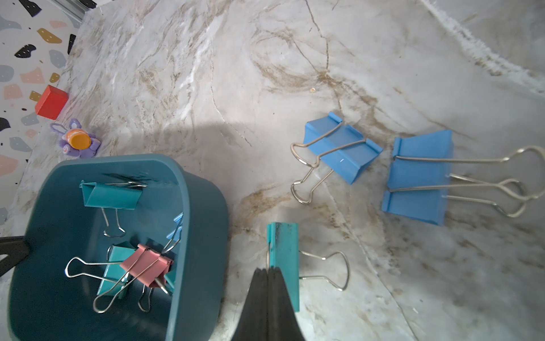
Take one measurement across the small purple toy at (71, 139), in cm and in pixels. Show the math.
Physical span ≈ 4.1 cm
Opposite edges: (62, 150), (81, 129)
Span in the image = √((81 - 62)² + (150 - 129)²) = 28 px
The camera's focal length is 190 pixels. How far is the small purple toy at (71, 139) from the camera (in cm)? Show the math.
Depth = focal length · physical span / span in the image = 190 · 4.1 / 28 = 27.8 cm
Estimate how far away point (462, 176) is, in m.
0.12
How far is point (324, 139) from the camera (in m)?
0.14
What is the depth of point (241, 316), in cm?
6.5
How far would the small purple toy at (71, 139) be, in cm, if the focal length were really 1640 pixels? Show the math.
Depth = focal length · physical span / span in the image = 1640 · 4.1 / 28 = 240.1 cm
